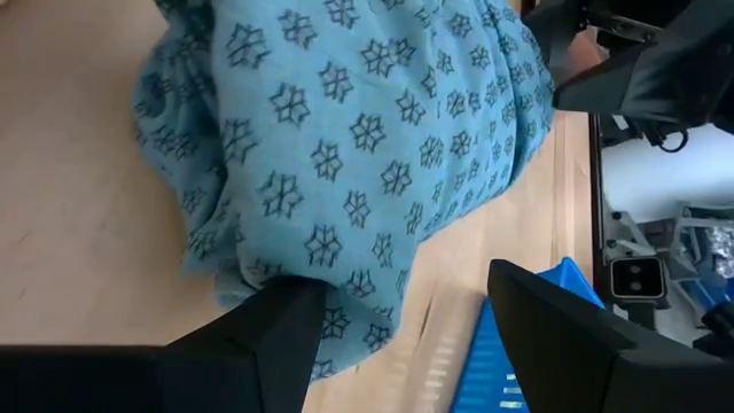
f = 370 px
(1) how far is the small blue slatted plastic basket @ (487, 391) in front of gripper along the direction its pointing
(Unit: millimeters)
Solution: approximately 94 mm
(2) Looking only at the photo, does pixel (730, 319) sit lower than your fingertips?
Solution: yes
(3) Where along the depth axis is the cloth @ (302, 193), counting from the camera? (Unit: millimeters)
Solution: approximately 87 mm
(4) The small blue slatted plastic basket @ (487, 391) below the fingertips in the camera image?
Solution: yes
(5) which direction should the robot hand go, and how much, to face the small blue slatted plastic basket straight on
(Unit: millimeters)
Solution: right by 68 mm, then down by 143 mm
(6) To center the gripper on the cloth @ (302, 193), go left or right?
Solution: left
